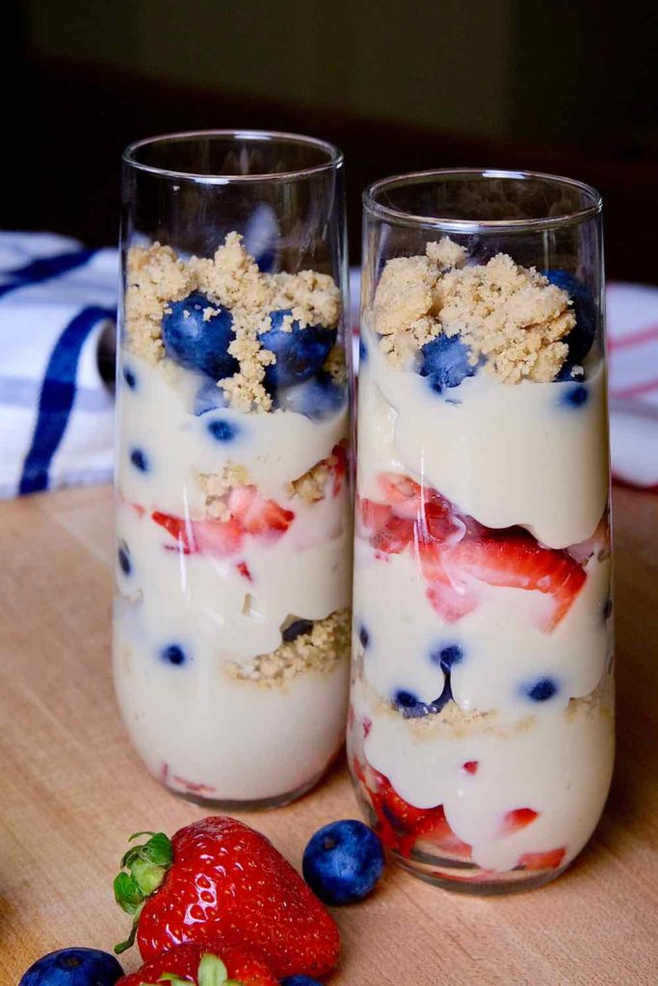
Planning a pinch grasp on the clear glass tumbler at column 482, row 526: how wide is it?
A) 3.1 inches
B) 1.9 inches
B
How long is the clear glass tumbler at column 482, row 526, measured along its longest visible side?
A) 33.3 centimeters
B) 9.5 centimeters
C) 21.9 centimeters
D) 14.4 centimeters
D
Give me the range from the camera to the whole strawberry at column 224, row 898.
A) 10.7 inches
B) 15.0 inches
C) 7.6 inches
B
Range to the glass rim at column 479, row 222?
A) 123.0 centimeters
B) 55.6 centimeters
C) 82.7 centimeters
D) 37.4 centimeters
D
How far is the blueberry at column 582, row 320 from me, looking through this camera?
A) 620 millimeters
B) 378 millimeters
B
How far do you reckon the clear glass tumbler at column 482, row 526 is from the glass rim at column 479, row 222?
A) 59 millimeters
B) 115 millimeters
A
